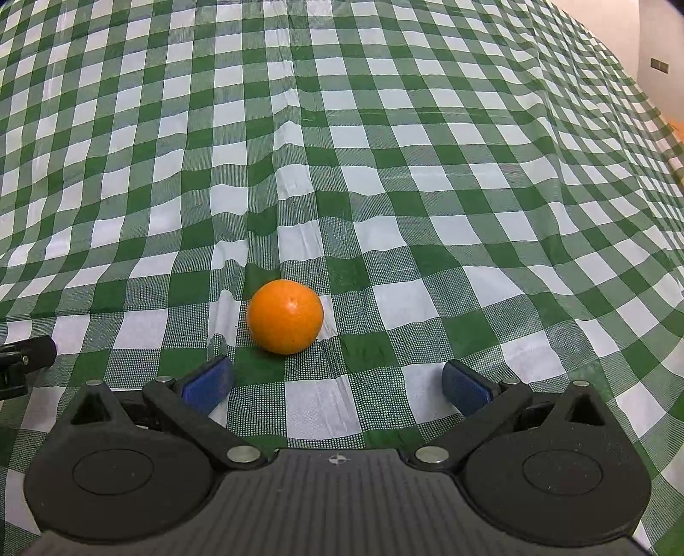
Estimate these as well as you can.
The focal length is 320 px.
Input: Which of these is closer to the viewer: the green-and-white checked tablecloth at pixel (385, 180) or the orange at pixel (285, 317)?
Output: the orange
